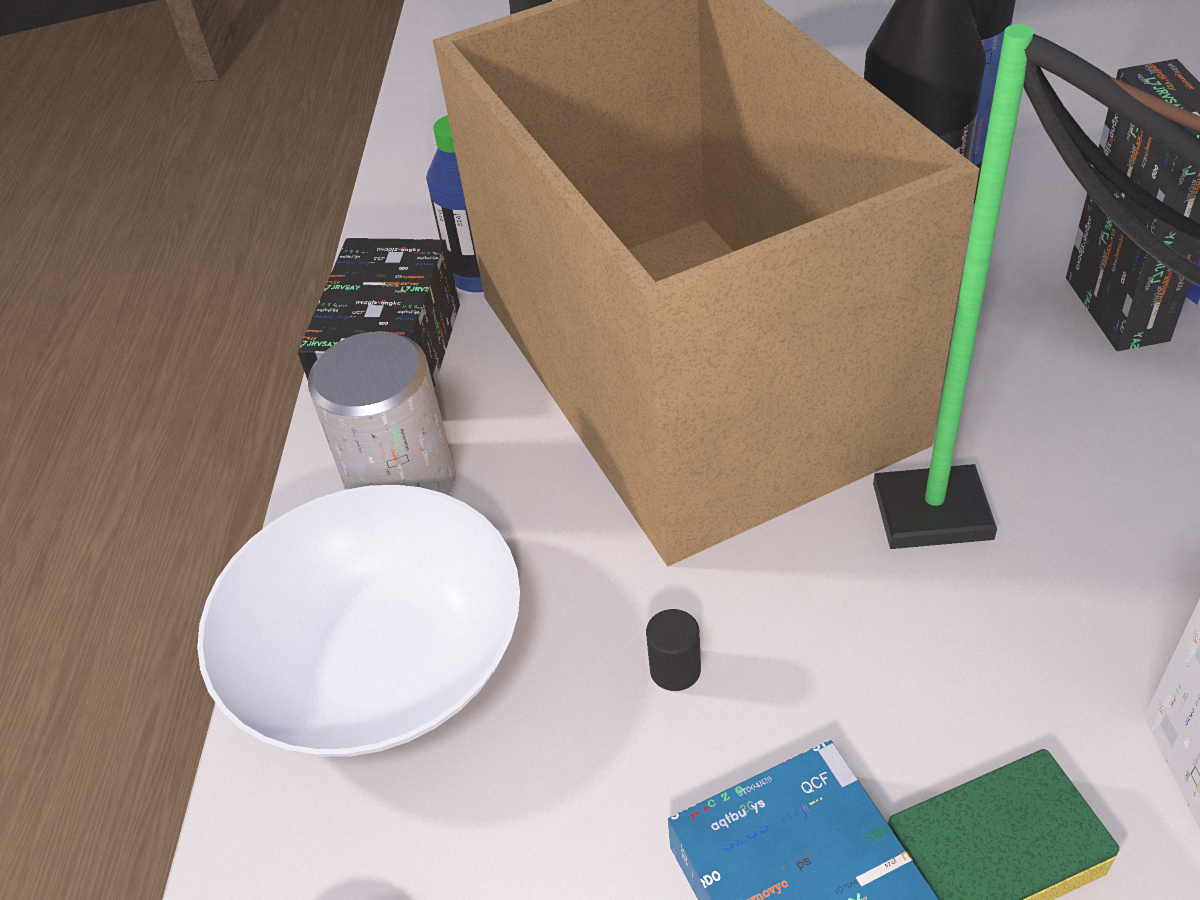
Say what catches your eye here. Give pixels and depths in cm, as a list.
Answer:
- sponge (1008, 835): 60.5 cm
- cylinder (674, 649): 67.9 cm

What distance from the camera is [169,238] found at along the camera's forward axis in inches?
88.14

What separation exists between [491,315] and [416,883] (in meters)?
0.446

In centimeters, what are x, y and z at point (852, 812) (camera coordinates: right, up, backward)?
(12.6, -18.1, -61.2)

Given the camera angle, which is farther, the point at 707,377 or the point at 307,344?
the point at 307,344

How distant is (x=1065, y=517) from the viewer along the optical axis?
2.521 feet

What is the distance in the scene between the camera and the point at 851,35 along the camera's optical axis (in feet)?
3.848

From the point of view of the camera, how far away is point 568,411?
2.788 feet

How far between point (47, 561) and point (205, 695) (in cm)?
36.4

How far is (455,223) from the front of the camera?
0.916 m

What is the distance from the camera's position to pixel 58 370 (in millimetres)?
2019

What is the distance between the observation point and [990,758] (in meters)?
0.664

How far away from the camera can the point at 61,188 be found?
237.8 centimetres

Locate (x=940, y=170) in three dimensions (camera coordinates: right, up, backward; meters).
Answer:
(0.186, 0.153, -0.672)

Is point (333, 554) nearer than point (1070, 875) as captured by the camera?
No

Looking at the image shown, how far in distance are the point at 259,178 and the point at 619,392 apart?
1.823 metres

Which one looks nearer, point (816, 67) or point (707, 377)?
point (707, 377)

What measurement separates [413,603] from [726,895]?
273 millimetres
